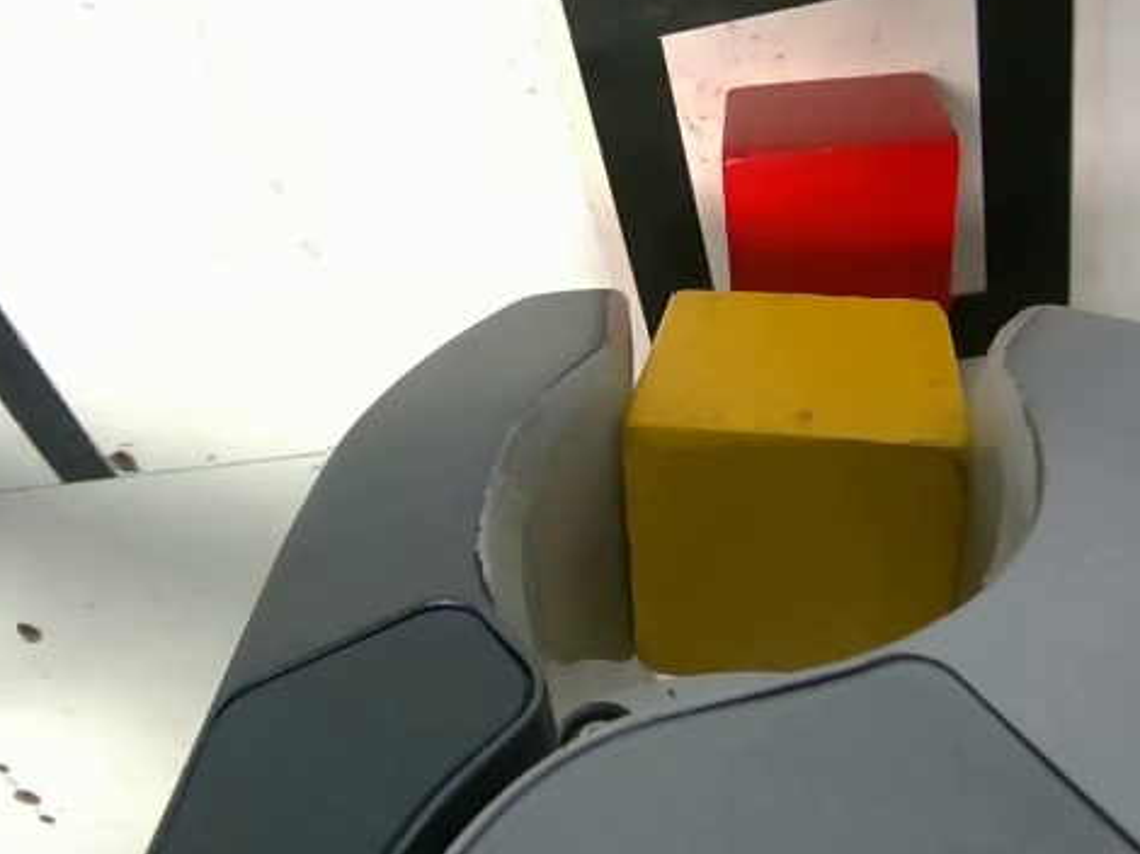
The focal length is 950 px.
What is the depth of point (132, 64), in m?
0.208
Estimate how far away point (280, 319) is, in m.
0.242
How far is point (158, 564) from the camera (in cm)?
30.3
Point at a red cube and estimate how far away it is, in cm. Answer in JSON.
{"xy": [840, 168], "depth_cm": 16.2}
